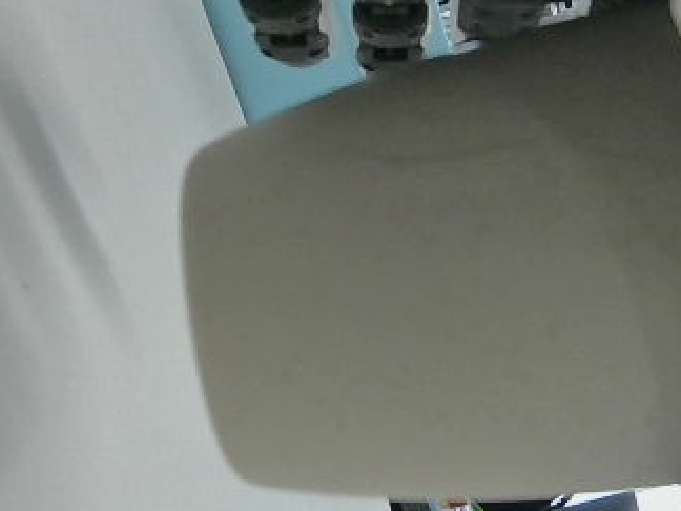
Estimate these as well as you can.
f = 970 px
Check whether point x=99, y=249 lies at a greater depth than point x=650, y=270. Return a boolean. True
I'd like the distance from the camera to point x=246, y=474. Point x=246, y=474 sits about 5 inches away.
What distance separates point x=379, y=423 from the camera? Close to 5 inches.
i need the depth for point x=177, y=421 13 inches from the camera.
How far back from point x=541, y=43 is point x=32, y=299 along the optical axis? Estimated 5 inches.
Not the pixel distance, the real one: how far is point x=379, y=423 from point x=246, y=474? It comes to 1 inch.
